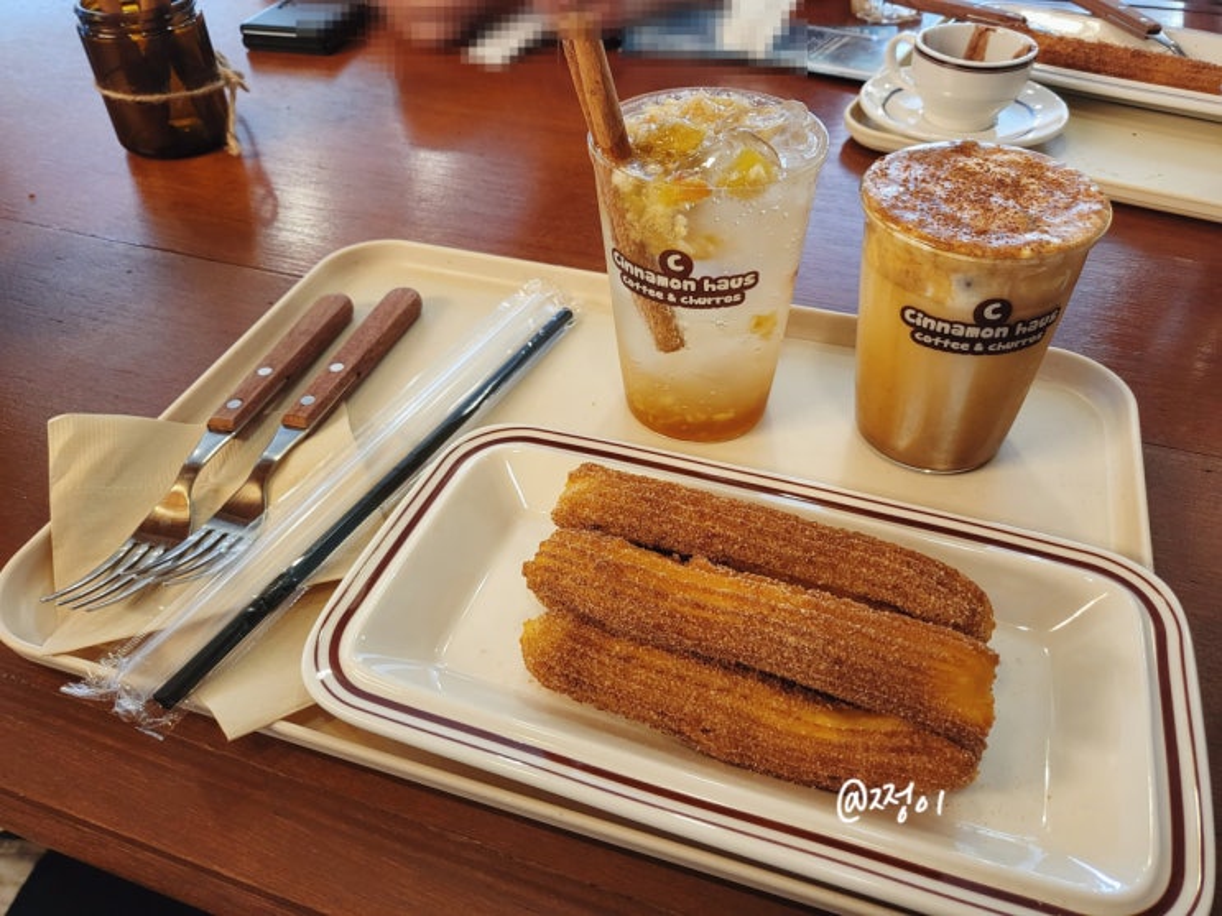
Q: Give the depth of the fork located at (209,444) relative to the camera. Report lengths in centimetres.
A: 48.8 centimetres
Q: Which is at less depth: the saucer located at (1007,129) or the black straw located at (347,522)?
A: the black straw
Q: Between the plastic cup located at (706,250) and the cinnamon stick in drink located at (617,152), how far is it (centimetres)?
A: 4.5 centimetres
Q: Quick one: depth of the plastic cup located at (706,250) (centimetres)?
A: 43.4 centimetres
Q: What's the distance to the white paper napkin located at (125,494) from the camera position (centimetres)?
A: 46.9 centimetres
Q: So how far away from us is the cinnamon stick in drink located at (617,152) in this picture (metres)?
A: 0.431 metres
